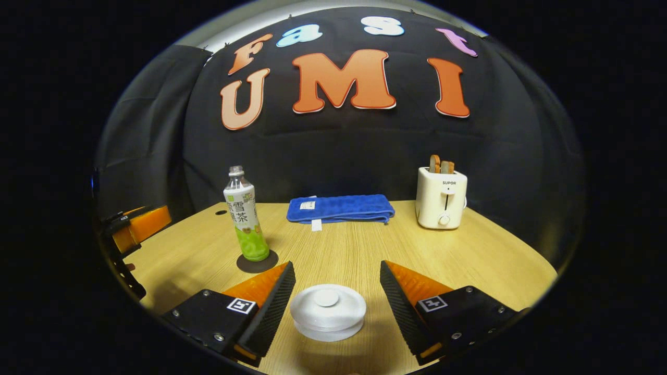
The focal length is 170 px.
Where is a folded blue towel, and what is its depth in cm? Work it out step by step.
Location: (340, 208)
Edge pixels: (288, 209), (393, 208)
Apparent size = √((393 - 288)² + (209 - 208)²) = 105 px
Actual size ≈ 38.5 cm
Distance = focal length · actual size / apparent size = 170 · 38.5 / 105 = 62.3 cm
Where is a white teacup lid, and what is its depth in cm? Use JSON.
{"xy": [328, 308], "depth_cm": 13.6}
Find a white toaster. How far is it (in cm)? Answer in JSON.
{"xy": [442, 198], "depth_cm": 37.6}
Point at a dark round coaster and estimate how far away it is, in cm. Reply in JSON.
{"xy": [257, 266], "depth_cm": 29.6}
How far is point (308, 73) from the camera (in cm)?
51.8
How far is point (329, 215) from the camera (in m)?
0.550
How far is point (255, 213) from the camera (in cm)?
30.0
